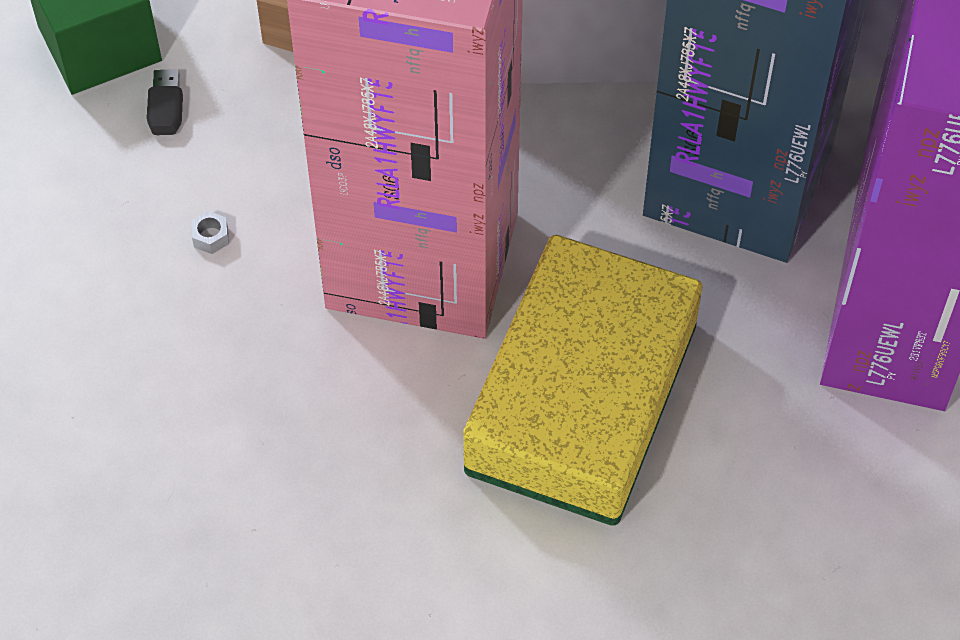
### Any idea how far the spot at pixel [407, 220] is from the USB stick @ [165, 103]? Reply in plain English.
Straight-line distance, the spot at pixel [407, 220] to the USB stick @ [165, 103]: 0.182 meters.

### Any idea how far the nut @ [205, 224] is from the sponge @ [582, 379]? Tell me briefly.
Straight-line distance, the nut @ [205, 224] to the sponge @ [582, 379]: 0.199 meters.

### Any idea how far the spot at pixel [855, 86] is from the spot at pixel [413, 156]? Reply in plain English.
Straight-line distance, the spot at pixel [855, 86] to the spot at pixel [413, 156]: 0.279 meters.

